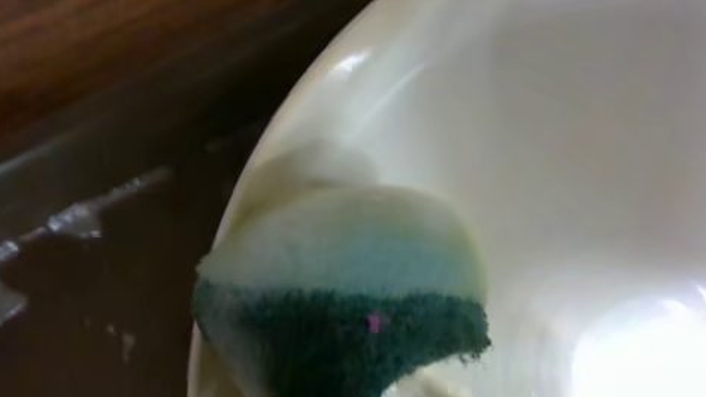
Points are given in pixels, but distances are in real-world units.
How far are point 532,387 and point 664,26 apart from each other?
81mm

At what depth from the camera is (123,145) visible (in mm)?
97

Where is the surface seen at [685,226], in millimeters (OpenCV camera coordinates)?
(72, 6, 107)

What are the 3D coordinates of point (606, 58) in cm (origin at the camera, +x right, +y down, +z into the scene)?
(5.3, -2.9, 10.4)

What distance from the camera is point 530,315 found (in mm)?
102

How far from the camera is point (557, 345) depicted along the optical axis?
4.04 inches

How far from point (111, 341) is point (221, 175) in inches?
1.64

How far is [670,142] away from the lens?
0.107 metres

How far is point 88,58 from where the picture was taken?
0.101 metres

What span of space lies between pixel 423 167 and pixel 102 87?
0.229ft

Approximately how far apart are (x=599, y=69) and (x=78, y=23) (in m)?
0.110

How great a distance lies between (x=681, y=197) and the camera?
10.7cm

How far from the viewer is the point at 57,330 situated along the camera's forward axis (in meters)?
0.096

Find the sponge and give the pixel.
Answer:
(344, 332)

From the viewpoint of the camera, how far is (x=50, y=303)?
3.79 inches
